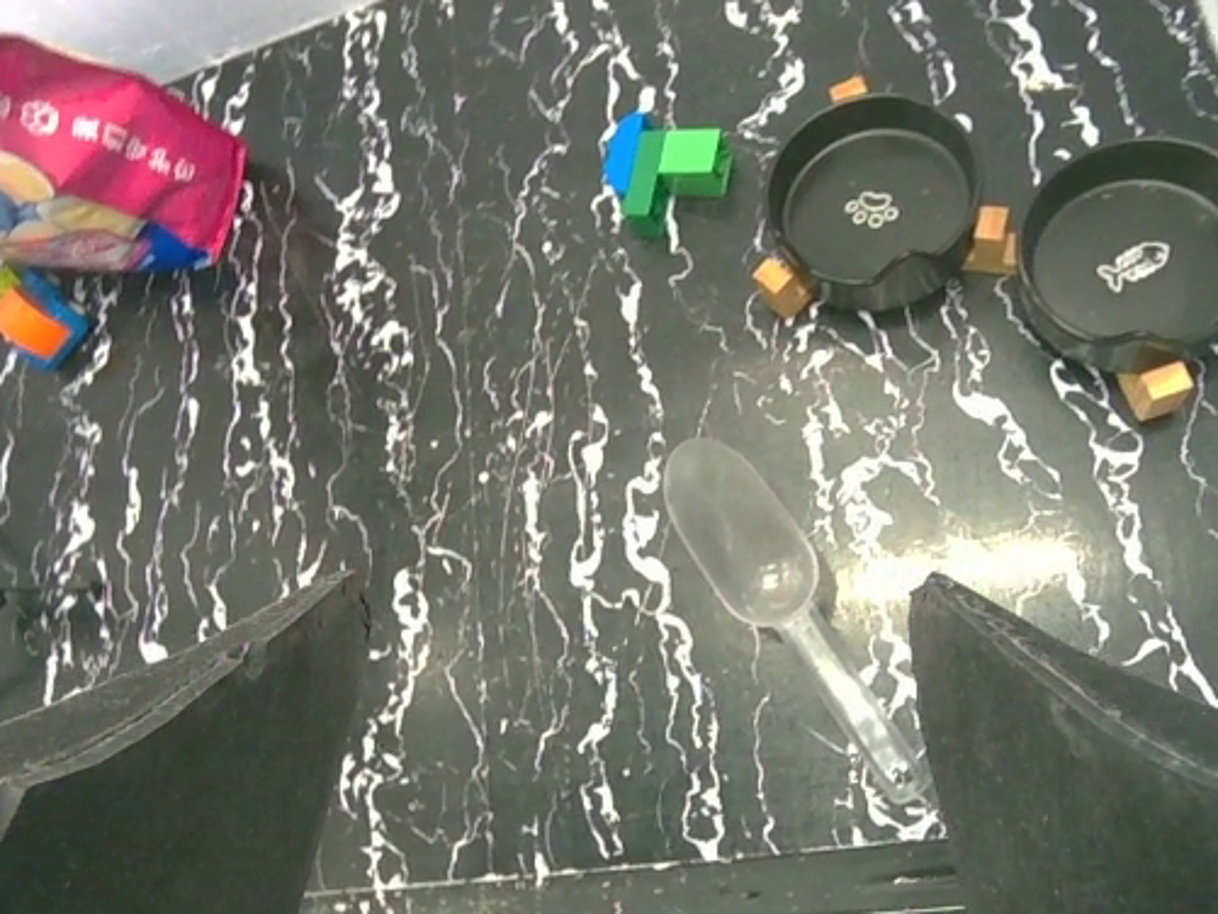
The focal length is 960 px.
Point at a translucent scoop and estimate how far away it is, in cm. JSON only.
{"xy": [747, 545], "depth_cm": 58.2}
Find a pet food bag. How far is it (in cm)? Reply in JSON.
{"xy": [23, 151], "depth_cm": 64.7}
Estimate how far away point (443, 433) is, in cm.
67.6
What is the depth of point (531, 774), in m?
0.591
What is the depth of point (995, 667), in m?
0.112
